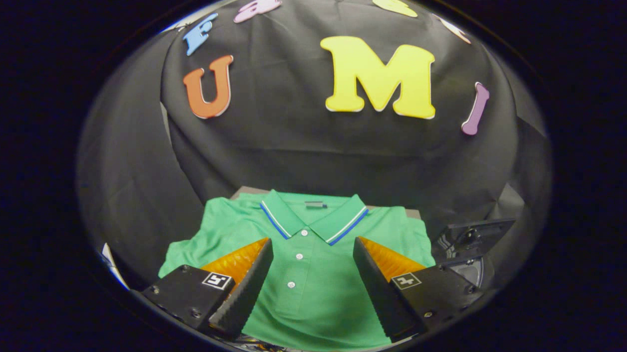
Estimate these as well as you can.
- Is the separation between pixel (410, 198) and the camera under 300 millimetres?
= no
- camera to the green polo shirt near (312, 275) longer than camera to pixel (433, 123)?
= no
- How much further from the camera does pixel (454, 186) appear to be than pixel (303, 211), in mm? Just the number.
= 309
- Give the depth of pixel (246, 138) relative to the camera. Report lengths in mm. Just the number.
= 630
- how far the green polo shirt near (312, 275) from pixel (454, 186)
Report lengths in mm. Just the number.
= 821
